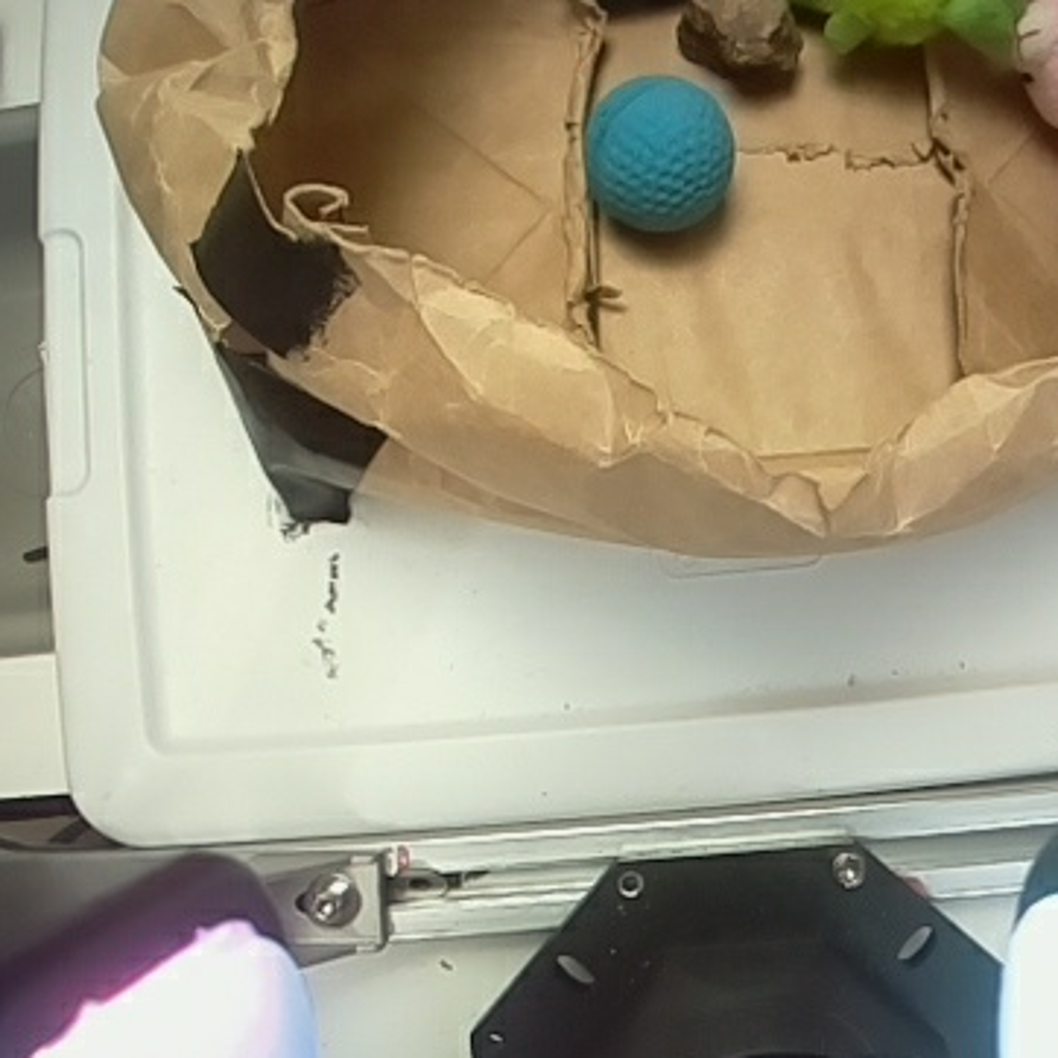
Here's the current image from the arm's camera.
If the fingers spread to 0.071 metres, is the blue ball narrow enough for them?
Yes

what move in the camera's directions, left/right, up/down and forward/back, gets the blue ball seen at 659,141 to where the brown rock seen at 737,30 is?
Right by 0.022 metres, up by 0.038 metres, forward by 0.014 metres

